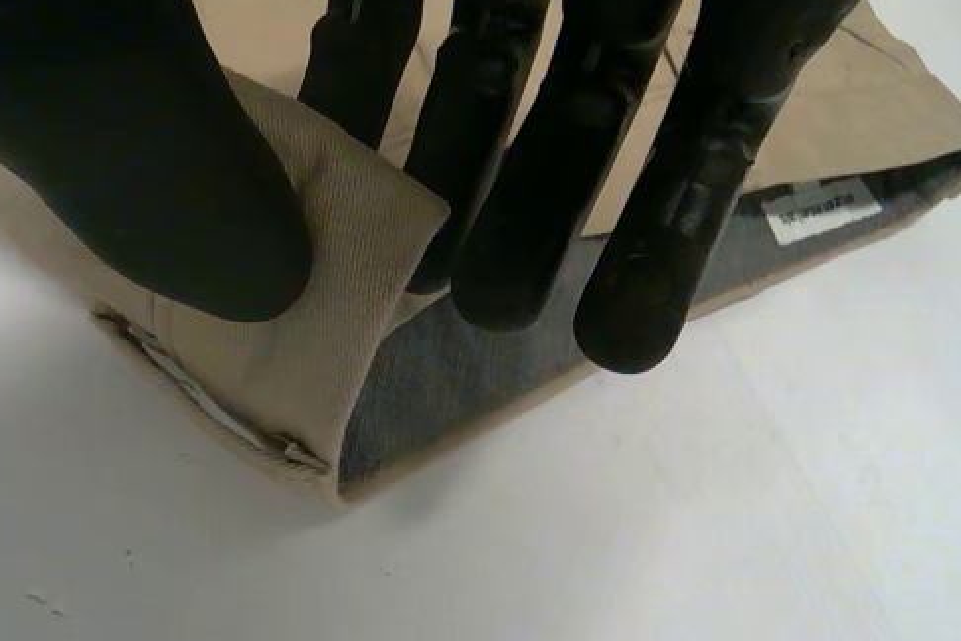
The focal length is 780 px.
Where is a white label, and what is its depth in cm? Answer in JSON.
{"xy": [815, 208], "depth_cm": 29.2}
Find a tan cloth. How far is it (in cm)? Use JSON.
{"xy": [884, 119], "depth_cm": 32.2}
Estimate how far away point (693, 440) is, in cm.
22.2
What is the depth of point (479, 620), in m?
0.173
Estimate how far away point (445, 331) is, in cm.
20.0
